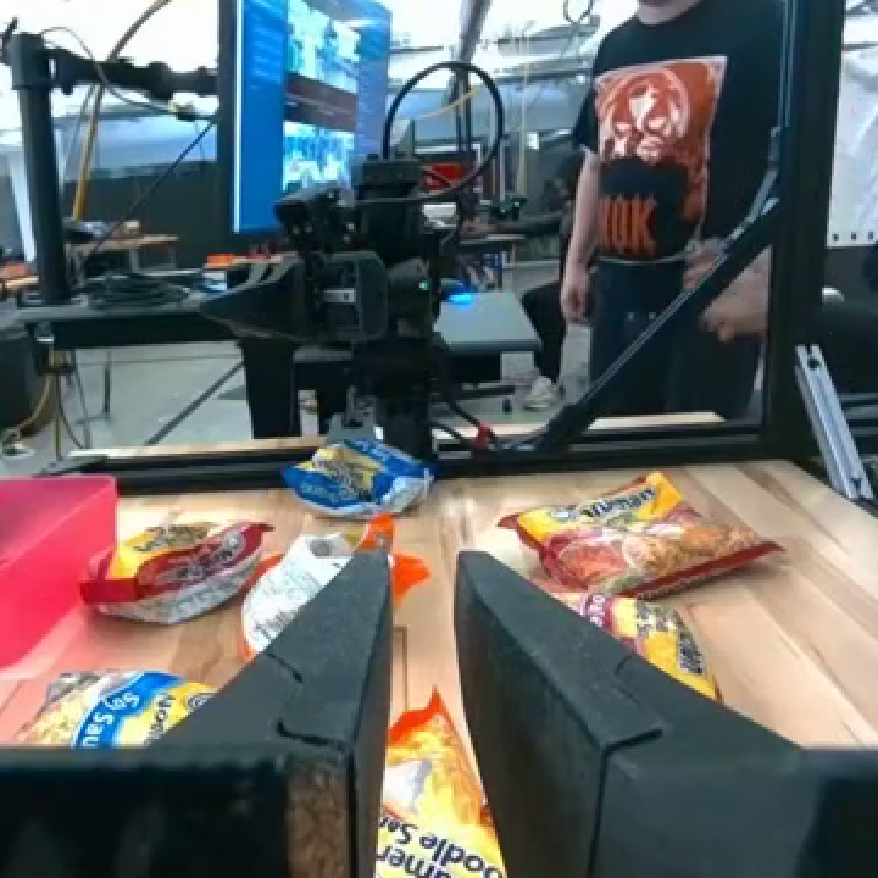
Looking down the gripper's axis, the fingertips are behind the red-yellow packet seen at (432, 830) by 0.124 meters.
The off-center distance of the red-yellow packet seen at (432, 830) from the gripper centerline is 0.019 meters right.
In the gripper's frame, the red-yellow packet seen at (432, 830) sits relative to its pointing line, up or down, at 0.173 meters down.
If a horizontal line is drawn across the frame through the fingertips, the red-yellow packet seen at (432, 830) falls below it.
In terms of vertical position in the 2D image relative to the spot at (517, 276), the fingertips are further down.
